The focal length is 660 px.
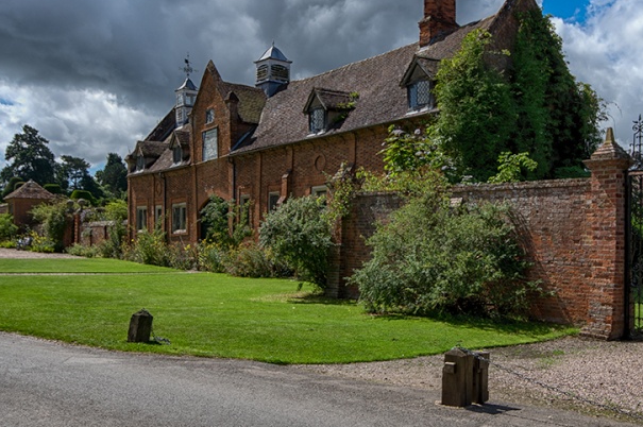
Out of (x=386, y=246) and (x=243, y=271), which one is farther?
(x=243, y=271)

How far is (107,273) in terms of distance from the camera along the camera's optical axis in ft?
88.3

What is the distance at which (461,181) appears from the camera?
17.3 m

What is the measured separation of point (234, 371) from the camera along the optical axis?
8.38 metres

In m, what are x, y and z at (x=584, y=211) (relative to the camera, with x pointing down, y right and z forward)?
(-0.03, 4.53, 10.91)

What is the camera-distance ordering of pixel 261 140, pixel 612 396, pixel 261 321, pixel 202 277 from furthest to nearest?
1. pixel 261 140
2. pixel 202 277
3. pixel 261 321
4. pixel 612 396

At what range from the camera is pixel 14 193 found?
59100 mm

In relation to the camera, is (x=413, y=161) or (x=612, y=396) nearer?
(x=612, y=396)

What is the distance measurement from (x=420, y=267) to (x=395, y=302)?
3.41 feet

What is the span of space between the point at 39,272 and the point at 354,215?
15.4m

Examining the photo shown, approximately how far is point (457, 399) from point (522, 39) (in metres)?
16.7

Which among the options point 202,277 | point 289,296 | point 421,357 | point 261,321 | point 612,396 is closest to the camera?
point 612,396

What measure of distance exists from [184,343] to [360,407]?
4631 millimetres

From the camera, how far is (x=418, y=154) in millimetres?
18711

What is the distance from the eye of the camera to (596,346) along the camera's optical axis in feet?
32.3

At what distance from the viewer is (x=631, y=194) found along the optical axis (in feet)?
34.1

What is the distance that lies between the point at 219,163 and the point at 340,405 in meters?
27.5

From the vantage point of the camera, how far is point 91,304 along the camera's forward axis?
618 inches

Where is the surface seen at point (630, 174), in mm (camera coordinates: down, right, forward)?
(-644, 5060, 10273)

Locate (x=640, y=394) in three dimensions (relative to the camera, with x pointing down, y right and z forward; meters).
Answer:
(2.03, 3.56, 6.95)

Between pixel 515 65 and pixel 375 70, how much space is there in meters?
8.00

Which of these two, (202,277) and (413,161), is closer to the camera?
(413,161)

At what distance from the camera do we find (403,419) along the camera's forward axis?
6036 millimetres
